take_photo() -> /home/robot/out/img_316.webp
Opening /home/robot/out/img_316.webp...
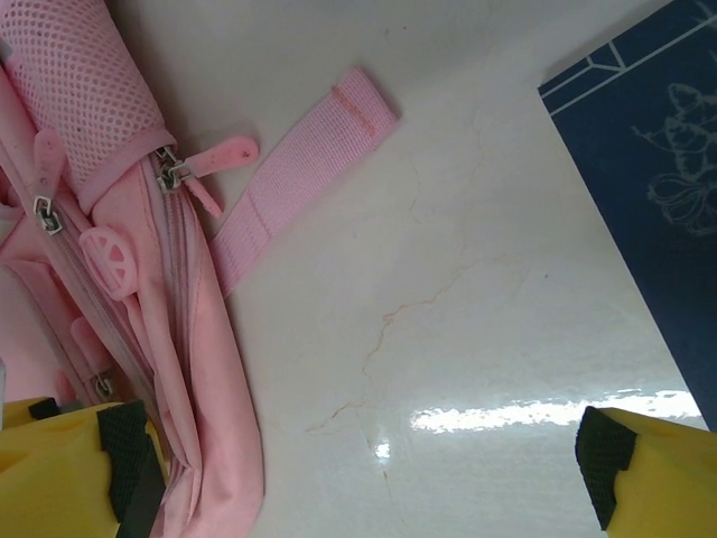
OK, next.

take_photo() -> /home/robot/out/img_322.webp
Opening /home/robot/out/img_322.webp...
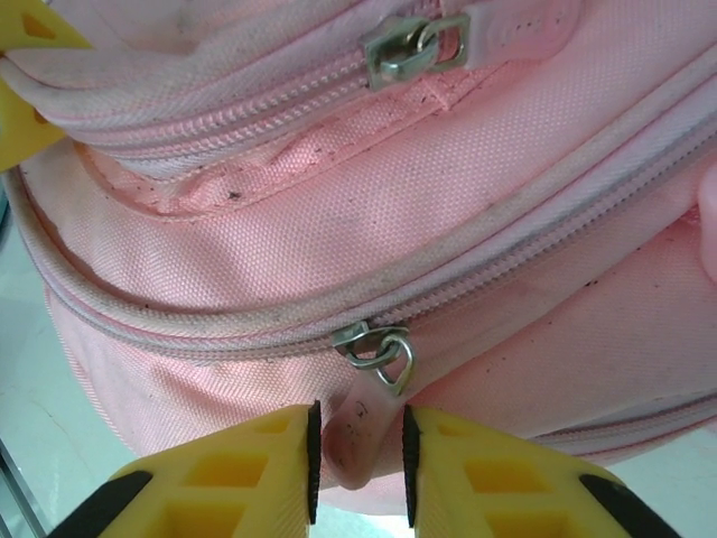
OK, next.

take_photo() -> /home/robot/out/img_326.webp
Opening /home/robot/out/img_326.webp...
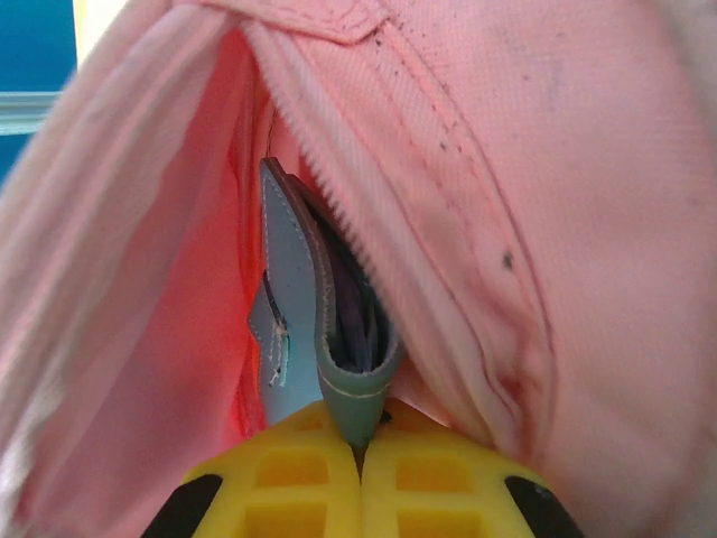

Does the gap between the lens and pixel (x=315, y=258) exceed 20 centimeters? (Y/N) N
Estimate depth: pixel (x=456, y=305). around 7.1 centimeters
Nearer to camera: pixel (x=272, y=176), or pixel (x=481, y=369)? pixel (x=481, y=369)
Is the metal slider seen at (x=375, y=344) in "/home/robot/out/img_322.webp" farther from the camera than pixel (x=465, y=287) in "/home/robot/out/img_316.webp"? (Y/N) N
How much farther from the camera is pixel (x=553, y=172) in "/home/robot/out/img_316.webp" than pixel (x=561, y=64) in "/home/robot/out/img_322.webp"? 5.0 centimeters
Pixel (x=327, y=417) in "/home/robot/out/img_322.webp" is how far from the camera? around 9.5 centimeters
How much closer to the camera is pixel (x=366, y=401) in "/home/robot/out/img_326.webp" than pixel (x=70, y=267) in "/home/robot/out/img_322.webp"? 3.6 centimeters
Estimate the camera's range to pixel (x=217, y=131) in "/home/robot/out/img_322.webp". around 7.2 centimeters
